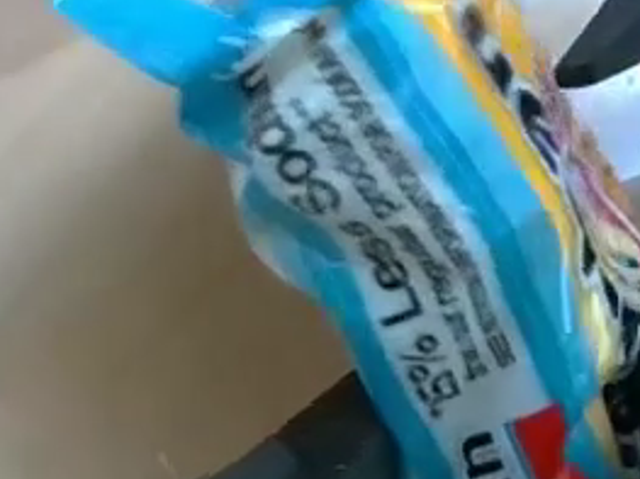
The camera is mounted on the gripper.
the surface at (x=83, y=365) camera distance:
0.123 meters
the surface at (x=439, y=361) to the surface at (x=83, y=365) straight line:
0.065 meters
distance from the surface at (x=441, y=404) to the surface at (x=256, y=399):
0.063 meters
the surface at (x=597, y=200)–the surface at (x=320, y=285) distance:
0.039 meters
